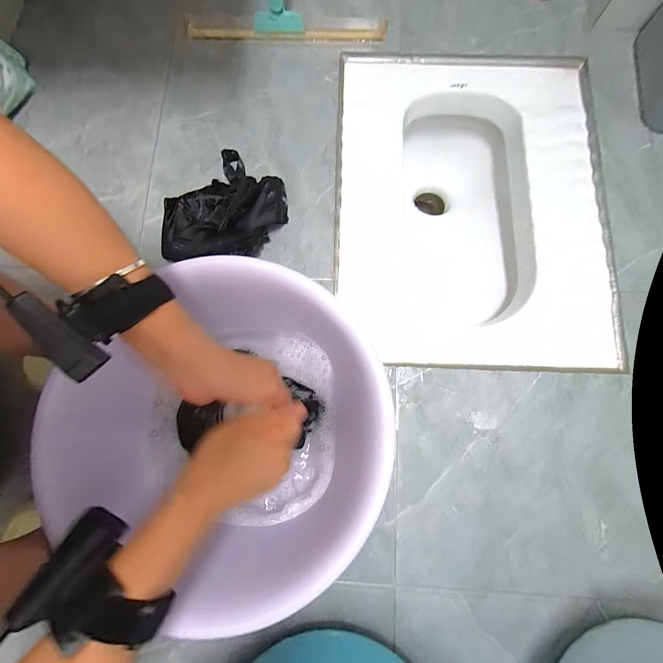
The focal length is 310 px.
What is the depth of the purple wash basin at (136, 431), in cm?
37.7
